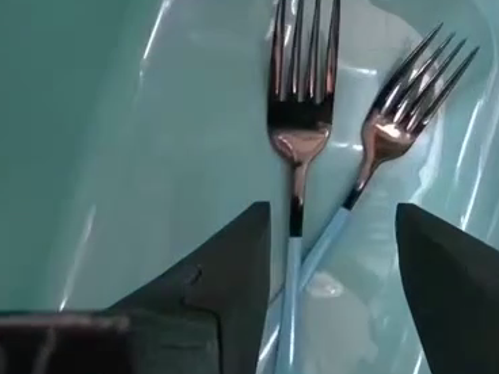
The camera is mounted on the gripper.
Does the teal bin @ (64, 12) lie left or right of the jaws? left
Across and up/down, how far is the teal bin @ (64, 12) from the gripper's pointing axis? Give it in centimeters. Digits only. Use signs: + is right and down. [-8.8, -4.7]
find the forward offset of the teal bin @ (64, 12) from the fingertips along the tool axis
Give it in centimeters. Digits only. 5.6
